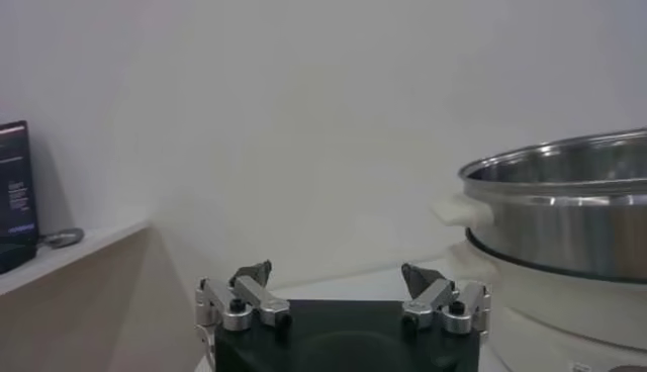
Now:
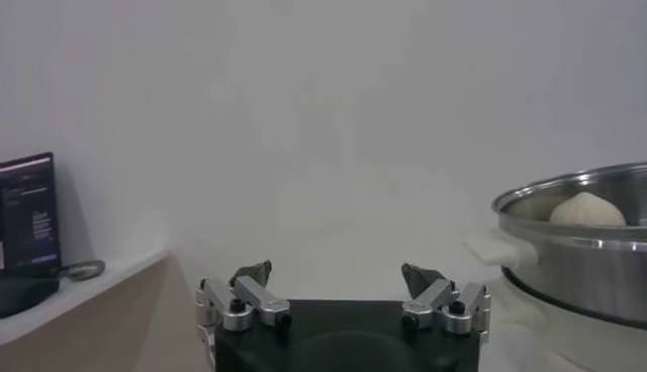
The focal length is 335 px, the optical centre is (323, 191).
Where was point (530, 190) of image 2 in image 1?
[496, 160]
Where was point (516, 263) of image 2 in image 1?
[474, 224]
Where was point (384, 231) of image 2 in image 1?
[363, 204]
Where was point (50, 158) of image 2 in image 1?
[23, 126]
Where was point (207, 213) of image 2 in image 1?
[188, 184]
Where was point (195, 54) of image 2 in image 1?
[174, 21]
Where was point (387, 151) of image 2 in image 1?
[367, 124]
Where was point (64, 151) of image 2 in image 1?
[39, 119]
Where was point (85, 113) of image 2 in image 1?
[60, 80]
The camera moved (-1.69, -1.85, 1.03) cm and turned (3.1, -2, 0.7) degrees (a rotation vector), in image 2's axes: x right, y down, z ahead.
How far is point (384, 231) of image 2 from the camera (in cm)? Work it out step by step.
Match in image 1: (363, 204)
Lens distortion: small
Without the rotation = (363, 204) rotated by (-3.1, 2, -0.7) degrees = (375, 222)
Disparity in x = 375 - 384 = -9 px, too small to triangulate
Depth ≈ 66.5 cm
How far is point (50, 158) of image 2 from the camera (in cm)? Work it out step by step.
Match in image 1: (23, 126)
Lens distortion: small
Without the rotation = (23, 126) rotated by (-3.1, 2, -0.7) degrees = (45, 150)
Disparity in y = 150 - 158 = -8 px, too small to triangulate
Depth ≈ 69.7 cm
